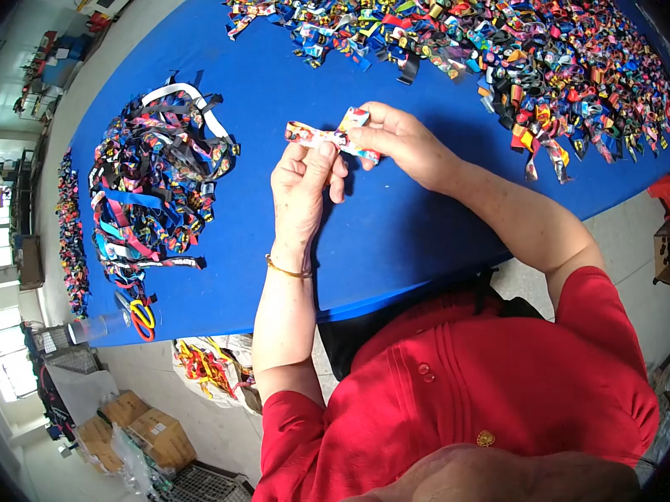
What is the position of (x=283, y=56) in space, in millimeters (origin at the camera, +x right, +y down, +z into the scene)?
(-91, -346, 355)

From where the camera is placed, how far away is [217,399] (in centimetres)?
118.1

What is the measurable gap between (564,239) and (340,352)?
42.9cm

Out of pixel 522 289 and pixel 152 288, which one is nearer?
pixel 152 288

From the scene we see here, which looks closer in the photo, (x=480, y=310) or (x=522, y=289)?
(x=480, y=310)

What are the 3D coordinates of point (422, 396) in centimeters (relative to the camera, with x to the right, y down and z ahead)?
(8.9, 14.8, 21.9)

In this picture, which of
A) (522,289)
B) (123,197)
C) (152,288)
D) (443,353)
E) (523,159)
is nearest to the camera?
(443,353)

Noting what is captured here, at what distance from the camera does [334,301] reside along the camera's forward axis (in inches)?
15.08

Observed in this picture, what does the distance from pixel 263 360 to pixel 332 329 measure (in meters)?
0.175

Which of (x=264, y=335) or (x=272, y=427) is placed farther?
(x=264, y=335)

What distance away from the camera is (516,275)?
0.922 m

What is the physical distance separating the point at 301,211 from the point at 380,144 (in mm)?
112

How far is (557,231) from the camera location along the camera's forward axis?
22.2 centimetres

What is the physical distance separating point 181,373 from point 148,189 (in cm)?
122.7

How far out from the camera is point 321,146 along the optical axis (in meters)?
0.265

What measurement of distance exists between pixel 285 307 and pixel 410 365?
17.6 cm

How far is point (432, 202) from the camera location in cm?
31.0

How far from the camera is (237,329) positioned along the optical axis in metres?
0.438

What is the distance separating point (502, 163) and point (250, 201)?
0.389 metres

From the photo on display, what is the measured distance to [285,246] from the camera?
0.305 meters

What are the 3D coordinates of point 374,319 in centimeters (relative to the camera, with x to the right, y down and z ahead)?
(7.1, 12.4, 44.9)

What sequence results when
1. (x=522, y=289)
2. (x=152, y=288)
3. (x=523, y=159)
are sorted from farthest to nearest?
(x=522, y=289), (x=152, y=288), (x=523, y=159)

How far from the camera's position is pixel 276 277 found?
328 millimetres
